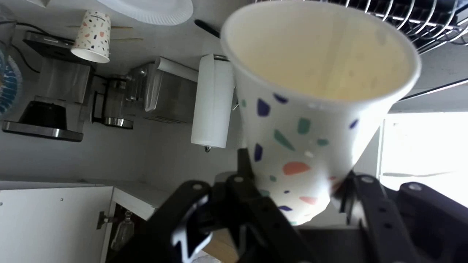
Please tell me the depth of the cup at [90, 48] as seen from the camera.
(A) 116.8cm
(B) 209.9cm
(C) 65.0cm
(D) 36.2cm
(C) 65.0cm

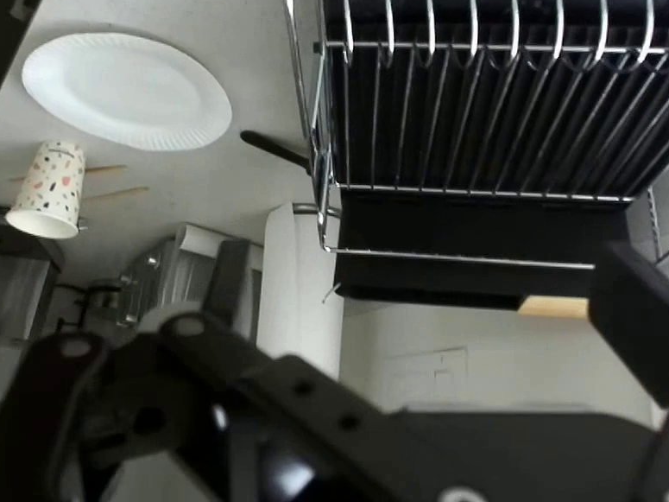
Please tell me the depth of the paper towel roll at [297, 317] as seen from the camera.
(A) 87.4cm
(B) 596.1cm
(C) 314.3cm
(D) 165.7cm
(A) 87.4cm

